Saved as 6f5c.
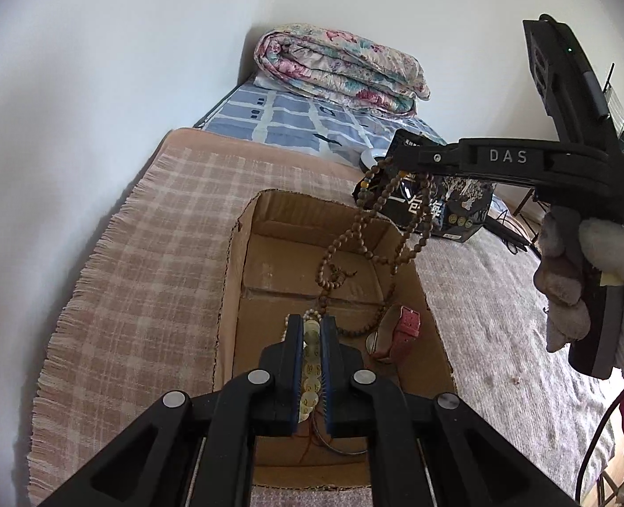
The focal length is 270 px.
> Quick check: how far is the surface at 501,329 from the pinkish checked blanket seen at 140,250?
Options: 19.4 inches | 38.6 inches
19.4 inches
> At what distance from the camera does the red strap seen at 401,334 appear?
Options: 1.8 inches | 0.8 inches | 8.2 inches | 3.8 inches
8.2 inches
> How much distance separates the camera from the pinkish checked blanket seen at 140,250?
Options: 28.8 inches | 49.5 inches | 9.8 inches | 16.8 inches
9.8 inches
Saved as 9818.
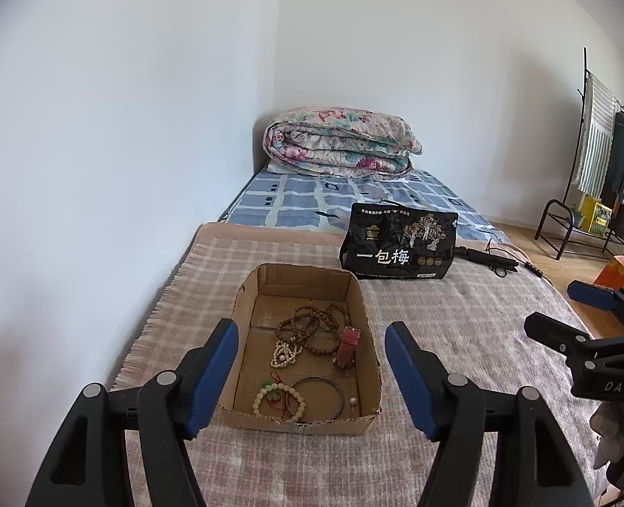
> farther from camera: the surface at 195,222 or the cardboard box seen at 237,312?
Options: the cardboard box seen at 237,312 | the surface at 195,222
the surface at 195,222
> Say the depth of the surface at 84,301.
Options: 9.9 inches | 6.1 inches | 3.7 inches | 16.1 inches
9.9 inches
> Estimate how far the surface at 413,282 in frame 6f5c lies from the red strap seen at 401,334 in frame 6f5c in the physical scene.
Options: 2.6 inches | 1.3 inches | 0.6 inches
2.6 inches
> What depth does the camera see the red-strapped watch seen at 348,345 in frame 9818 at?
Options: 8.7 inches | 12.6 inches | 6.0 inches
12.6 inches
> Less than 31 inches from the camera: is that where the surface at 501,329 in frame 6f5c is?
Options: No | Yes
Yes
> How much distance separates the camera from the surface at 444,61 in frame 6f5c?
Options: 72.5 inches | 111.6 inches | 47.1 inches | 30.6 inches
47.1 inches
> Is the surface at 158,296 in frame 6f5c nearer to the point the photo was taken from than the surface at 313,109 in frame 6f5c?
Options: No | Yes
Yes
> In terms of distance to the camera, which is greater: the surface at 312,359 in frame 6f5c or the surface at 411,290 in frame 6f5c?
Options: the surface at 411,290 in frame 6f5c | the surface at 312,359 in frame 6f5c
the surface at 411,290 in frame 6f5c
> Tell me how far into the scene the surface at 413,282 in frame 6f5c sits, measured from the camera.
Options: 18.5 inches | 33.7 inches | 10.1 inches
10.1 inches
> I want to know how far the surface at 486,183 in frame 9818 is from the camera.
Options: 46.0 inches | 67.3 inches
67.3 inches
